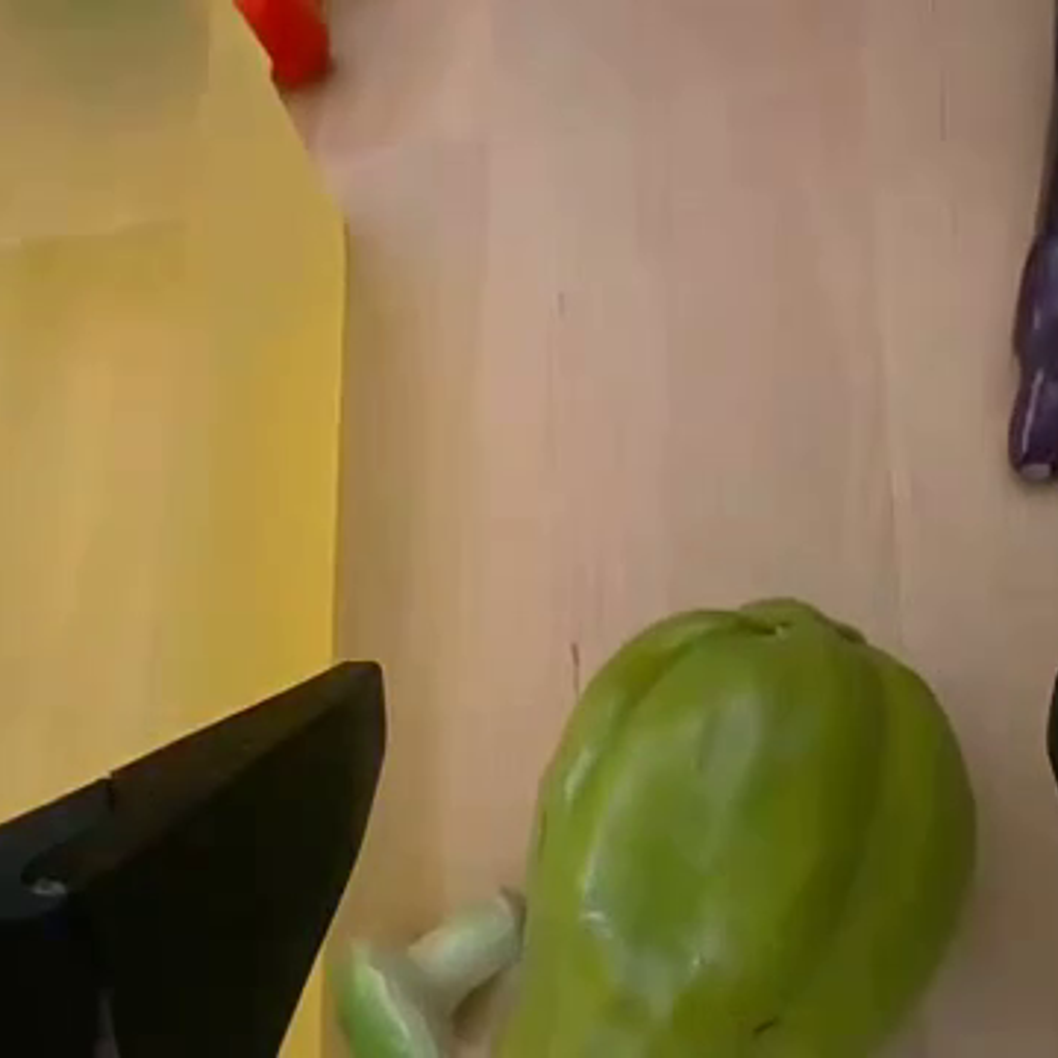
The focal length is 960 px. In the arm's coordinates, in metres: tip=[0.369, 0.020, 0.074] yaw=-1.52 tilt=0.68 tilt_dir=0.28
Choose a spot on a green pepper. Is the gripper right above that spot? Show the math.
Green pepper: at (750, 839)
Spot straight below the gripper: (749, 732)
Error right in the picture ≈ 0.000 m
Error up in the picture ≈ -0.014 m
Picture right, in the arm's axes = (cos(yaw), sin(yaw)) = (cos(-1.52), sin(-1.52)) = (0.051, -0.999)
Picture up, in the arm's axes = (-sin(yaw), cos(yaw)) = (0.999, 0.051)
Move = error right × picture right + error up × picture up = 0.000 × (0.051, -0.999) + (-0.014) × (0.999, 0.051) = (-0.014, -0.001) m
Target = tip + move = (0.369, 0.020) + (-0.014, -0.001) = (0.355, 0.019) m
Distance to move = √((-0.014)² + (-0.001)²) = 0.014 m
Lined up (within 0.02 m)? 0.014 < 0.02, so yes
